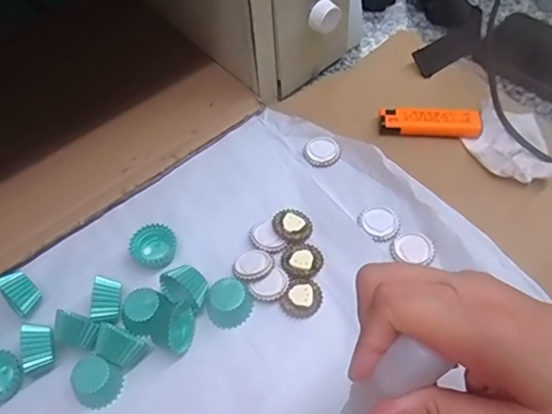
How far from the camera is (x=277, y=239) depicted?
0.379 m

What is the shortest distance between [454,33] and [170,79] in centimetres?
28.7

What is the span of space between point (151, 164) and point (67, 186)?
0.069 metres

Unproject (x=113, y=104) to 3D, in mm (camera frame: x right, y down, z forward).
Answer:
(-168, -106, 536)

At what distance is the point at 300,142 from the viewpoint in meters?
0.432

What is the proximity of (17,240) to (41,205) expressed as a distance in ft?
0.112

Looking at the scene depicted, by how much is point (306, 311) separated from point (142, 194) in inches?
6.29

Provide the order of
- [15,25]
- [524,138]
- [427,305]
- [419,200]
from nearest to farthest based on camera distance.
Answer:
[427,305]
[419,200]
[524,138]
[15,25]

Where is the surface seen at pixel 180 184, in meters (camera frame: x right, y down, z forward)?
(-0.076, -0.018, 0.413)

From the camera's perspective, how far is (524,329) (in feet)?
0.624

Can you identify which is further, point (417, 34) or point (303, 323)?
point (417, 34)

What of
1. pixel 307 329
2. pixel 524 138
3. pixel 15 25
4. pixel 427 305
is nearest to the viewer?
pixel 427 305

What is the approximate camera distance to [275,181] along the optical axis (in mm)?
413

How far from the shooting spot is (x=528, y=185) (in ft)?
1.328

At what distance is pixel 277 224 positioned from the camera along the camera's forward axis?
0.379 metres

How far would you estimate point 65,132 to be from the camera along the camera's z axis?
0.518m

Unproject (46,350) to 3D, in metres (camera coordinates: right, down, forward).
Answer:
(-0.146, 0.091, 0.328)

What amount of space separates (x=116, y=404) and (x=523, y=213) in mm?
316

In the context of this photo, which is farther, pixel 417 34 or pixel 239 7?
pixel 417 34

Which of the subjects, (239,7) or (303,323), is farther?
(239,7)

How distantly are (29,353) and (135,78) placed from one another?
0.313m

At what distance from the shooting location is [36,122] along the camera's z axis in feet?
1.670

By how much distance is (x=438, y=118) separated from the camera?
434 mm
